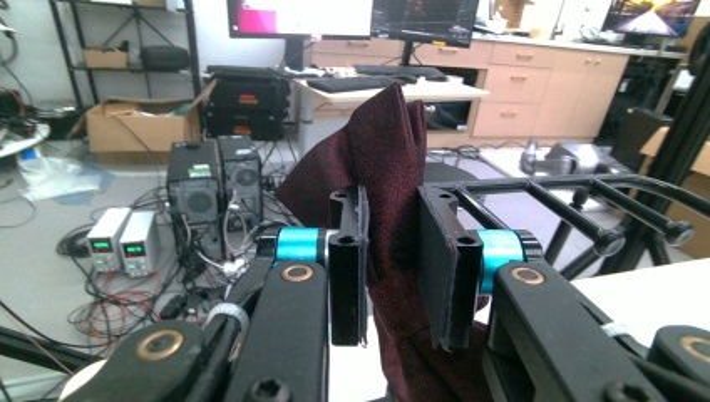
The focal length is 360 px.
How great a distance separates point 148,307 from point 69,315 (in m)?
0.219

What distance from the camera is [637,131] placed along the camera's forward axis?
270.9 cm

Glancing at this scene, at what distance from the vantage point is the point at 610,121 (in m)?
3.255

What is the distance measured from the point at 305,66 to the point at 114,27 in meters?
1.687

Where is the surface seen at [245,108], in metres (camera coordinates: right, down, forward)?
(-0.723, -0.616, 2.423)

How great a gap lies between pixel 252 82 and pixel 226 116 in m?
0.276

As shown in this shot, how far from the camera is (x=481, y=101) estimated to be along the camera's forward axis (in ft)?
9.077

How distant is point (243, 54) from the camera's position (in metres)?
2.573

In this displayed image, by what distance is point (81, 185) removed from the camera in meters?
1.816

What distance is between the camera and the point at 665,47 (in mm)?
3284

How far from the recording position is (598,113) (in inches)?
124.36

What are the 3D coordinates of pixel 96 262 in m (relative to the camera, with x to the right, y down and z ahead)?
(-0.890, 0.215, 1.245)

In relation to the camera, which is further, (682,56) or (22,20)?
(682,56)

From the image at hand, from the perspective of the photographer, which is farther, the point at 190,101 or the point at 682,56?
the point at 682,56

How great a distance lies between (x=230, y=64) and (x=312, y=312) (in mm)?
2836

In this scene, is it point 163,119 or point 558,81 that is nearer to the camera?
point 163,119

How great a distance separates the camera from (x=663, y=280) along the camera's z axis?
1.547 feet

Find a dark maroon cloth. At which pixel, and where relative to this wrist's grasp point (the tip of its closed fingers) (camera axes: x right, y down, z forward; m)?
[389, 143], offset (0.000, -0.024, -0.001)
